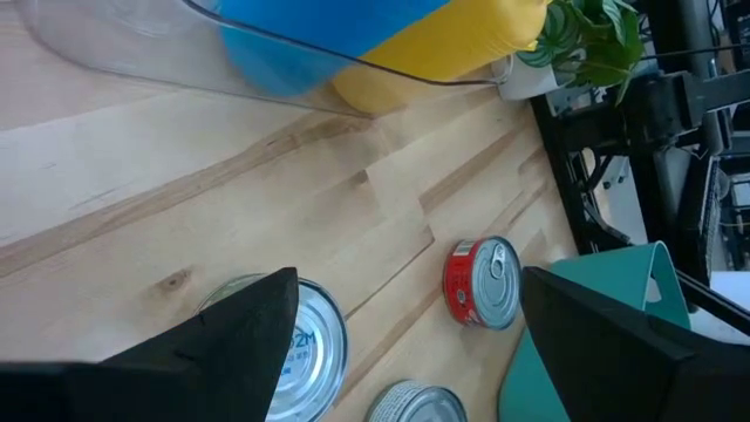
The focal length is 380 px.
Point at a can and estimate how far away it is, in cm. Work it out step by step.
Pixel: (483, 265)
Opposite edges: (479, 324), (484, 239)
Apparent span = √((484 − 479)² + (324 − 239)²) = 85 px
Real span ≈ 7.5 cm
Depth = focal length × real span / apparent span = 380 × 7.5 / 85 = 33.5 cm
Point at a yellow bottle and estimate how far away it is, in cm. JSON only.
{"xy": [475, 31], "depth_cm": 19.8}
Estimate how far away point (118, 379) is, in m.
0.042
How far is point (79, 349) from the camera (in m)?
0.167
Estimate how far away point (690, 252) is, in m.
0.712
